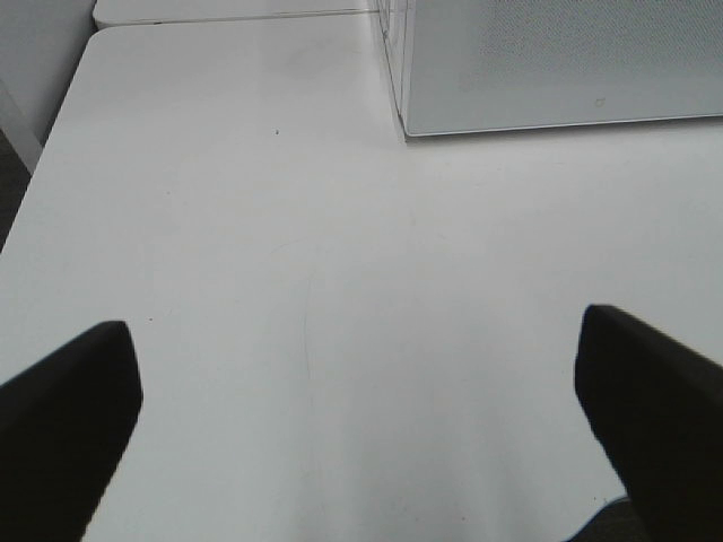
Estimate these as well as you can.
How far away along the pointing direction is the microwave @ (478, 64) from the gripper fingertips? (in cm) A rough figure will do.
39 cm in the pointing direction.
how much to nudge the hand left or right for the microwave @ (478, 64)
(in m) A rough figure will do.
About 0.11 m to the right.
